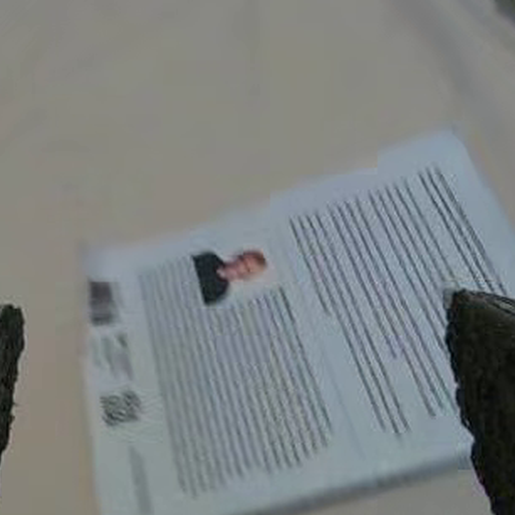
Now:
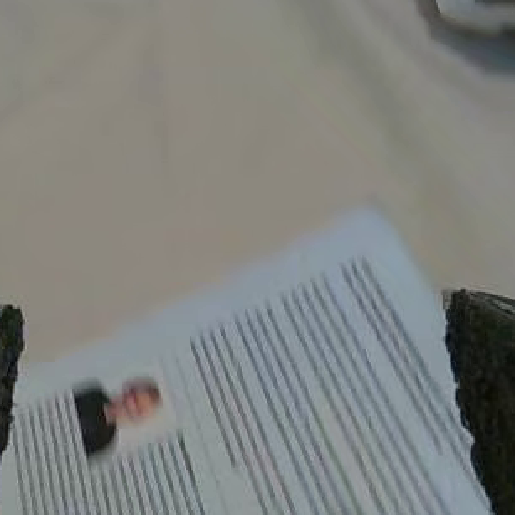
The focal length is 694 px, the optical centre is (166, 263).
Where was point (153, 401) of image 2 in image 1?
[260, 265]
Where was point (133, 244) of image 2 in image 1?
[231, 157]
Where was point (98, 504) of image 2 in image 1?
[214, 334]
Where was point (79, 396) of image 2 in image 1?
[198, 258]
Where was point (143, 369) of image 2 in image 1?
[251, 244]
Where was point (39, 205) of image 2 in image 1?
[145, 123]
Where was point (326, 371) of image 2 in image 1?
[402, 249]
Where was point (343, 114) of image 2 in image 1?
[416, 68]
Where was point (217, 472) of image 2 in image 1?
[312, 316]
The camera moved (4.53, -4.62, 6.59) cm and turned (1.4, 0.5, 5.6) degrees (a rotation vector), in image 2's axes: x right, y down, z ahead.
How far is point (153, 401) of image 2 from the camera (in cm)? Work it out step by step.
Same point in image 1: (260, 265)
Lens distortion: small
Without the rotation = (260, 265) rotated by (-1.4, -0.5, -5.6) degrees = (254, 273)
Disparity in y = 273 − 401 = -128 px
Pixels from centre = 273 − 263 = 10 px
Depth = (focal length × move down − pixels from centre × move ahead) / disparity = (694 × (-4.62) − 10 × 6.59) / (-128) = (-3206.28 − 65.9) / (-128) = -3272.18 / (-128) = 25.6 cm
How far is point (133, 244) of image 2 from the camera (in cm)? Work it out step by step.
Same point in image 1: (231, 157)
Lens distortion: small
Without the rotation = (231, 157) rotated by (-1.4, -0.5, -5.6) degrees = (215, 169)
Disparity in x = 215 − 133 = 82 px
Pixels from centre = 215 − 166 = 49 px
Depth = (focal length × move right − pixels from centre × move ahead) / disparity = (694 × 4.53 − 49 × 6.59) / 82 = (3143.82 − 322.91) / 82 = 2820.91 / 82 = 34.4 cm
